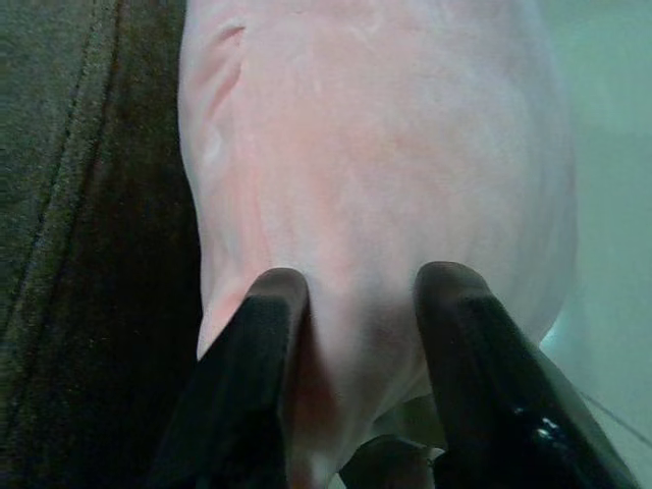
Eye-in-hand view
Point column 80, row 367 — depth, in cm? 14.1
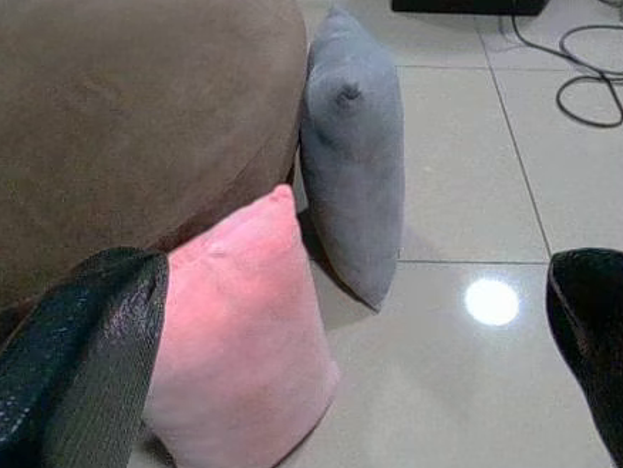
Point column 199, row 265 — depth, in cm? 57.3
